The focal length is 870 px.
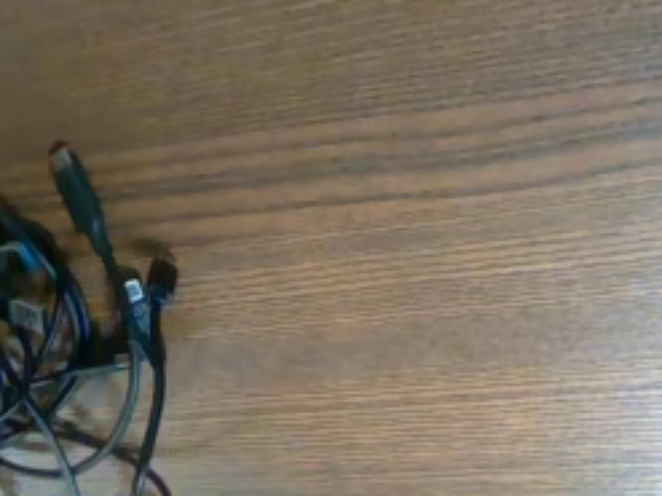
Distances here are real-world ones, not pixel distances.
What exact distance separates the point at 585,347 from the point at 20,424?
0.216 meters

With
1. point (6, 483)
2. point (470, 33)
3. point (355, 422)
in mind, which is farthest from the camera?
point (6, 483)

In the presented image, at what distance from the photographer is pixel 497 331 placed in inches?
11.79

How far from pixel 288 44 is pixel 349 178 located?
0.158ft

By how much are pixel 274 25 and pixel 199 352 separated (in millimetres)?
122

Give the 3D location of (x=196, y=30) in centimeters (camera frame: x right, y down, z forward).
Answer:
(-4.5, -7.2, 28.6)

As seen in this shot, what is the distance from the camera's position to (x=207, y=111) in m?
0.294

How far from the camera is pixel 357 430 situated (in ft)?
1.048

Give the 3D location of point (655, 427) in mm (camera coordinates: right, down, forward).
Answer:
(106, 59, 300)

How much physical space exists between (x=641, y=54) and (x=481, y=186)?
2.37 inches

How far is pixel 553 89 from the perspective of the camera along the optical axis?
0.899 feet

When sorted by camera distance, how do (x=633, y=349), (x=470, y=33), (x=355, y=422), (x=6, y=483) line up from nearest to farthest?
(x=470, y=33) < (x=633, y=349) < (x=355, y=422) < (x=6, y=483)

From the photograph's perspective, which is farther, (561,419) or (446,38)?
(561,419)

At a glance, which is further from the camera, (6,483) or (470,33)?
(6,483)

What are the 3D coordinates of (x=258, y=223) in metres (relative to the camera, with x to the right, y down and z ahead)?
(-0.026, -0.008, 0.302)

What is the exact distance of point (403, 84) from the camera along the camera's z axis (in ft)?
0.920

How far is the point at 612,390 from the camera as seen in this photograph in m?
0.299

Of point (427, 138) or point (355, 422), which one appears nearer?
point (427, 138)

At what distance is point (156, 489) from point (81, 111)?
152 mm

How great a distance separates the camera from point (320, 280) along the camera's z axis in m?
0.305

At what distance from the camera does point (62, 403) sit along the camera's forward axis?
33.7 centimetres

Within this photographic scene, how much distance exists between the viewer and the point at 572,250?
28.8 cm

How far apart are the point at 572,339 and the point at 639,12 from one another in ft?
0.342
